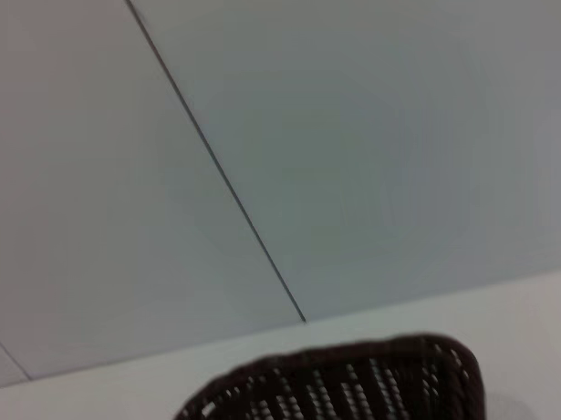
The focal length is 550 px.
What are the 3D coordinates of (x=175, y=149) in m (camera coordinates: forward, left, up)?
(0.486, 0.092, 0.053)

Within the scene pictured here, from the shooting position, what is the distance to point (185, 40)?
429 mm

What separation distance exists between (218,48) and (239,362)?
31.9 centimetres

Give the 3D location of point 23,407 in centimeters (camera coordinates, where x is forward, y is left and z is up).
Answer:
(66.8, 30.6, -23.6)

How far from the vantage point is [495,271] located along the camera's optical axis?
51.1cm

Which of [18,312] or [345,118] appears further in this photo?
[18,312]

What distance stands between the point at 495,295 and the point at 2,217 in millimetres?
486

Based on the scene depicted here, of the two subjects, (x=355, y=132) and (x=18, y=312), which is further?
(x=18, y=312)

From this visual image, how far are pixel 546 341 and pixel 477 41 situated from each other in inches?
9.64

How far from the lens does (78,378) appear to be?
0.67 metres

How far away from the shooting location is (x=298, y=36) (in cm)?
41.3

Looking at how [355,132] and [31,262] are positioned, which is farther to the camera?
[31,262]

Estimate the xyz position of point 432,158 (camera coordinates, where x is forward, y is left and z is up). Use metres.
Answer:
(0.448, -0.124, 0.042)

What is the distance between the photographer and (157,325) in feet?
2.04

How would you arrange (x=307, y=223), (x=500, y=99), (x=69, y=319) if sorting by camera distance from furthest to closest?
(x=69, y=319) → (x=307, y=223) → (x=500, y=99)

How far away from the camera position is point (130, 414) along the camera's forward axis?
1.860 feet

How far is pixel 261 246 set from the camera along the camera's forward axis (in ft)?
1.75

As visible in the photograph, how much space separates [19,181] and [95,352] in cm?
23.3

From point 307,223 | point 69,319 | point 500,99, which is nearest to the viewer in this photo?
point 500,99

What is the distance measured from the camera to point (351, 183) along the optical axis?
477mm

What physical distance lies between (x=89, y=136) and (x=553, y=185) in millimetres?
392

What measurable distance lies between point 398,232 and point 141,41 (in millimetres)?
271

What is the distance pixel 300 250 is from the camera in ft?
1.75
